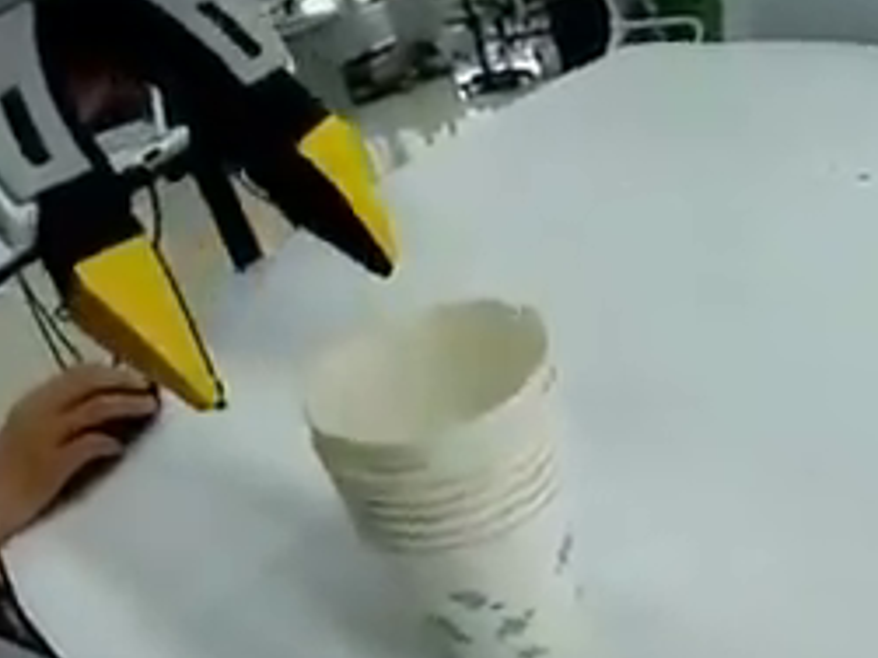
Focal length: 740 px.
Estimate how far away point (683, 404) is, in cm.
35.6
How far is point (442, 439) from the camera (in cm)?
19.2
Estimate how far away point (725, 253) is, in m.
0.47
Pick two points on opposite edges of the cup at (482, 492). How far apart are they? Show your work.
Physical size ≈ 6.3 cm
Edges: (348, 508), (560, 483)
Size in pixels = √((560 - 348)² + (508 - 483)²) = 213 px
